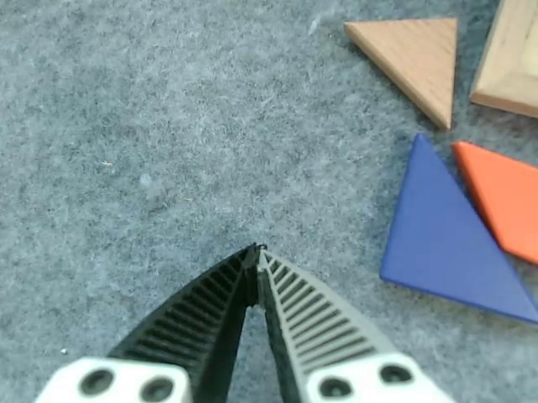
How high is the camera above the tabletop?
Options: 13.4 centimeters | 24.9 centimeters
13.4 centimeters
